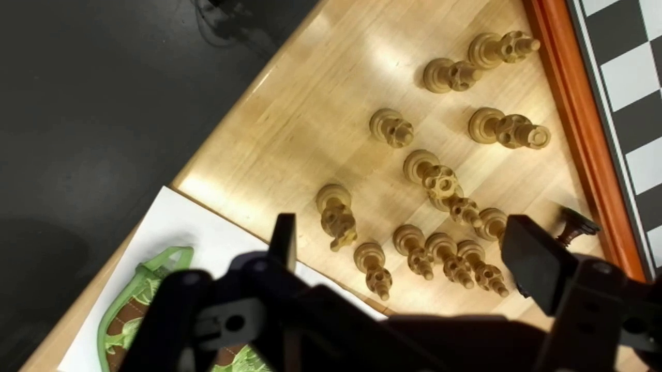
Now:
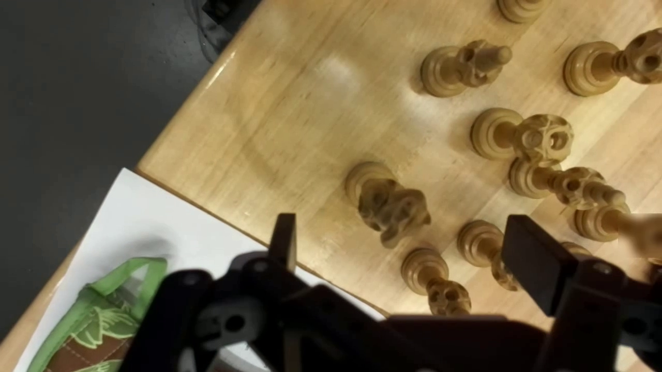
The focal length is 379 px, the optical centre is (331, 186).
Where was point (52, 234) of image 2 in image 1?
[61, 201]
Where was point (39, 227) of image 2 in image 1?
[48, 194]
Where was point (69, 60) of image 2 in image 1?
[72, 37]
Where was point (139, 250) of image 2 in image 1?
[174, 240]
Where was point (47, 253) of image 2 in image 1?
[57, 218]
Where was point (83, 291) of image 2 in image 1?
[138, 268]
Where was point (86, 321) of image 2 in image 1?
[143, 287]
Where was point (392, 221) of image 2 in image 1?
[336, 236]
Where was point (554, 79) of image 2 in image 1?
[462, 131]
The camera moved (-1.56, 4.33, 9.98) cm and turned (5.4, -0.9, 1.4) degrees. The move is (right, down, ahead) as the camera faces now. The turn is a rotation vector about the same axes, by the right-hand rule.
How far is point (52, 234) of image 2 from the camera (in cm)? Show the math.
Match in image 1: (61, 201)
Lens distortion: small
Corrected for the turn = (61, 201) rotated by (-5.4, 0.9, -1.4) degrees = (68, 243)
Disparity in x = 68 - 52 = 16 px
Pixels from centre = 68 - 331 = -263 px
Depth = (focal length × move right - pixels from centre × move ahead) / disparity = (379 × (-1.56) - (-263) × 9.98) / 16 = (-591.24 - (-2624.74)) / 16 = 2033.5 / 16 = 127.1 cm
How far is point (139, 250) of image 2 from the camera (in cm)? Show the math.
Match in image 1: (174, 240)
Lens distortion: small
Corrected for the turn = (174, 240) rotated by (-5.4, 0.9, -1.4) degrees = (180, 280)
Disparity in x = 180 - 139 = 41 px
Pixels from centre = 180 - 331 = -151 px
Depth = (focal length × move right - pixels from centre × move ahead) / disparity = (379 × (-1.56) - (-151) × 9.98) / 41 = (-591.24 - (-1506.98)) / 41 = 915.74 / 41 = 22.3 cm
